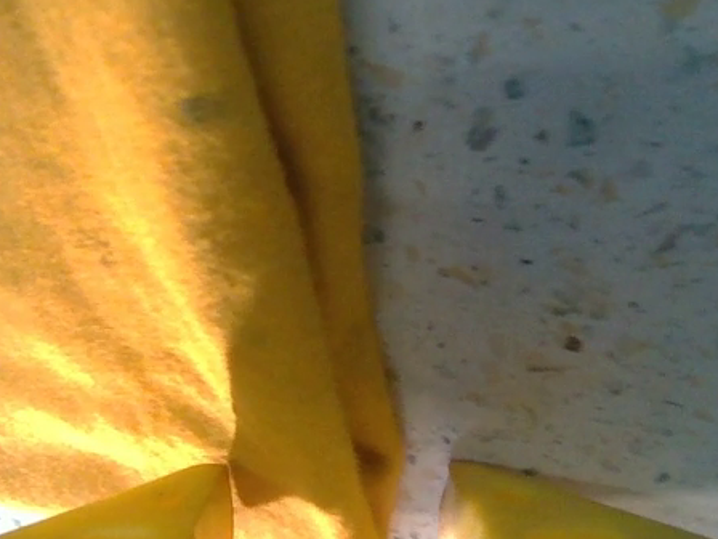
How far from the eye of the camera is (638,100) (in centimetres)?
6.0

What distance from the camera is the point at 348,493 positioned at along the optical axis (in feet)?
0.290

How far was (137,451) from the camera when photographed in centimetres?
10.4

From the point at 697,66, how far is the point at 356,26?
0.032 metres

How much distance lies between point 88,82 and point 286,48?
25 millimetres

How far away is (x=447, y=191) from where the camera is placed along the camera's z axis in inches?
2.78

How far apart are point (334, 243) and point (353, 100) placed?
17 mm

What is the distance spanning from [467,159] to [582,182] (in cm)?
1.2

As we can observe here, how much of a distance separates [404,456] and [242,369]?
28mm

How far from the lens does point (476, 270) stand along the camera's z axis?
0.243 feet

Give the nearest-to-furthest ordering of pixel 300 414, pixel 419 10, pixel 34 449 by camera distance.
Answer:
1. pixel 419 10
2. pixel 300 414
3. pixel 34 449

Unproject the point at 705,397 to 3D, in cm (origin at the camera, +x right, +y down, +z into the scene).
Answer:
(3.9, 1.4, 7.2)

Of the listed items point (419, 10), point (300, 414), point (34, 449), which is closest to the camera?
point (419, 10)

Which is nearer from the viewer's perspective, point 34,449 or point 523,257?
point 523,257

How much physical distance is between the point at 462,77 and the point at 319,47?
0.60 inches

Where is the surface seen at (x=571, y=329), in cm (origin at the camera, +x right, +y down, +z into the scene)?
(2.4, 0.7, 7.4)

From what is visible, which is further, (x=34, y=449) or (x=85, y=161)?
(x=34, y=449)

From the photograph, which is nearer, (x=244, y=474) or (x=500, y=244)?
(x=500, y=244)

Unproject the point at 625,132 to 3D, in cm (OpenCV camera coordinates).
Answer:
(2.6, -1.3, 6.2)

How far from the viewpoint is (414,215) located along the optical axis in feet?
0.241

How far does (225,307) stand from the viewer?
78 mm

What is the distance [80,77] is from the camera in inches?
2.82

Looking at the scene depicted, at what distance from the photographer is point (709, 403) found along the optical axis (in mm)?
73
